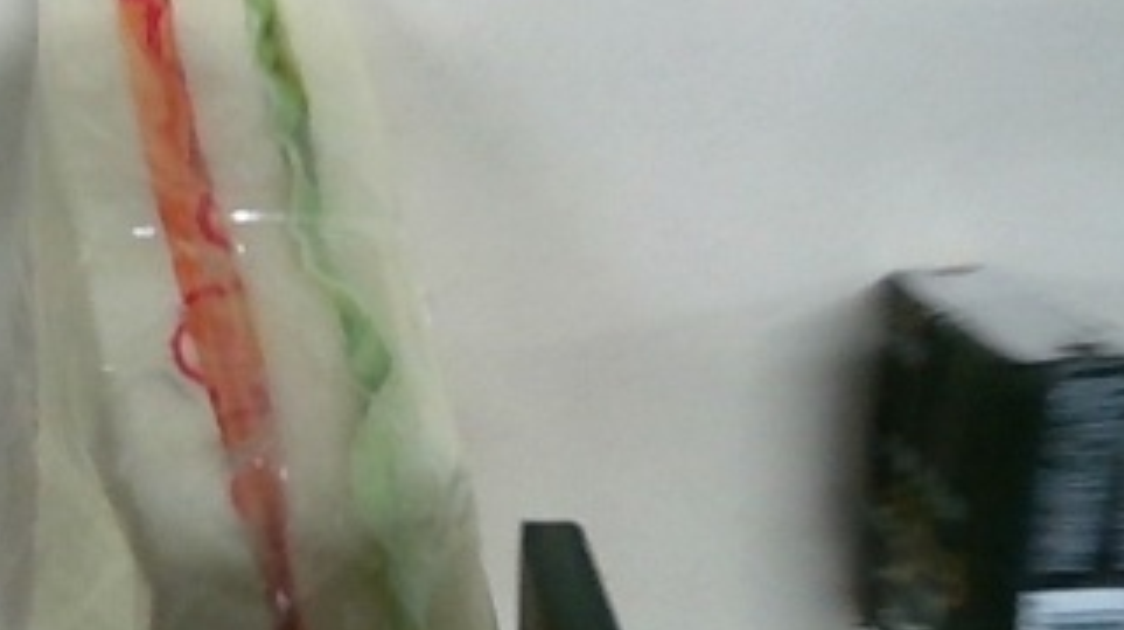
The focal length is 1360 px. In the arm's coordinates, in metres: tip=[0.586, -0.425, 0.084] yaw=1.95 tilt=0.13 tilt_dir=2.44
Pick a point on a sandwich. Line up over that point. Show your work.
Sandwich: at (243, 421)
Where the gripper would land: (336, 535)
Offset right in the image ≈ -0.011 m
Offset up in the image ≈ 0.012 m
Image right, in the arm's axes = (cos(yaw), sin(yaw)) = (cos(1.95), sin(1.95)) = (-0.370, 0.929)
Image up, in the arm's axes = (-sin(yaw), cos(yaw)) = (-0.929, -0.370)
Move = offset right · image right + offset up · image up = -0.011 · (-0.370, 0.929) + 0.012 · (-0.929, -0.370) = (-0.007, -0.015) m
New position = tip + move = (0.586, -0.425) + (-0.007, -0.015) = (0.579, -0.440) m
Distance to move = √((-0.007)² + (-0.015)²) = 0.017 m
Lined up before moving (within 0.02 m)? 0.017 < 0.02, so yes
